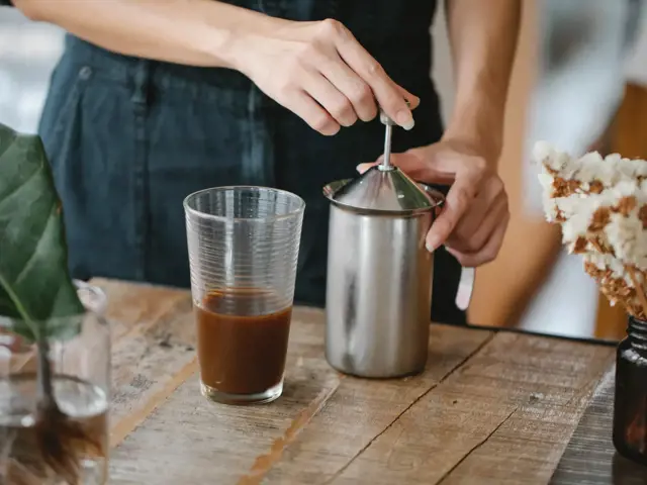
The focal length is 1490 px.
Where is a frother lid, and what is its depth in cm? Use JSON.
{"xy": [383, 192], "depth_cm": 106.1}
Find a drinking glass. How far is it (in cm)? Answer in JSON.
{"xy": [243, 287], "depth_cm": 104.6}
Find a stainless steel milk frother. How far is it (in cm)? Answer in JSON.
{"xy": [380, 270], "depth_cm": 107.4}
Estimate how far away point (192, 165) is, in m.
1.356
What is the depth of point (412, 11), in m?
1.352
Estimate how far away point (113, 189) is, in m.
1.385
